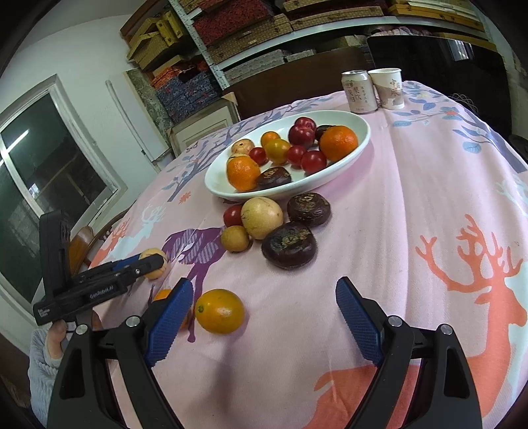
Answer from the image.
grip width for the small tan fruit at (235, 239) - 2.9cm.
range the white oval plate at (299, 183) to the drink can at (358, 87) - 29.4cm.
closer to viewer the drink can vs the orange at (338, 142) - The orange.
